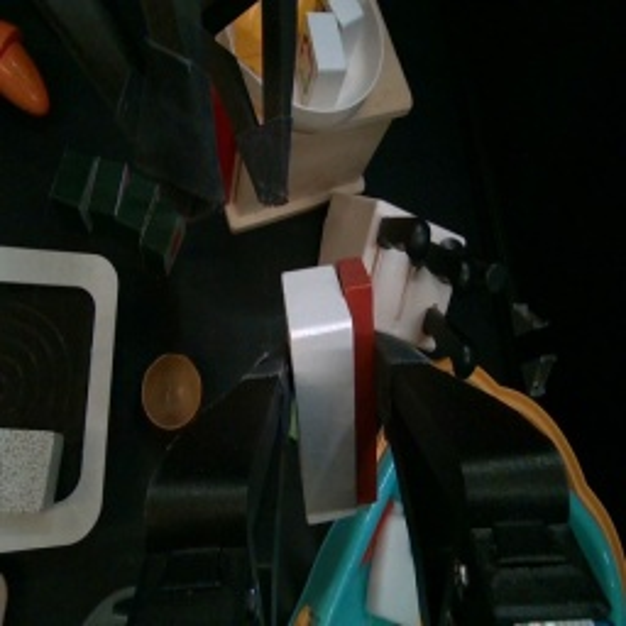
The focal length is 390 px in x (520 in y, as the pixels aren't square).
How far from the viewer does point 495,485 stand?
0.071 m

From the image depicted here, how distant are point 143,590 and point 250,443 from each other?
2.8cm

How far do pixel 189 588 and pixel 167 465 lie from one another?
0.018m

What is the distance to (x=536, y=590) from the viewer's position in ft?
0.211

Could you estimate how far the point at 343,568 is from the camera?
194 mm

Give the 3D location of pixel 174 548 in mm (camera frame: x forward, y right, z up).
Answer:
(71, -26, -33)

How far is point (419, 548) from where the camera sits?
103mm

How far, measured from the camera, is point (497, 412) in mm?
86

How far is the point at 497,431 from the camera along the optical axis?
3.12 inches

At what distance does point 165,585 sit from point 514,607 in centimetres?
6.0

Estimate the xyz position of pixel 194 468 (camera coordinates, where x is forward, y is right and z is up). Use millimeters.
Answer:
(76, -24, -23)

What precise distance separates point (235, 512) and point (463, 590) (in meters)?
0.047

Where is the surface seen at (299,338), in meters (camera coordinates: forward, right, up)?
(0.119, -0.005, -0.006)

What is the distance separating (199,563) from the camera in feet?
0.230

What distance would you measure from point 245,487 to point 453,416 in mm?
47

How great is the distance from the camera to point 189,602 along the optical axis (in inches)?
2.59

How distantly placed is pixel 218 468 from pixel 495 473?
0.053 m

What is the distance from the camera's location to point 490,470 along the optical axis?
7.2 cm
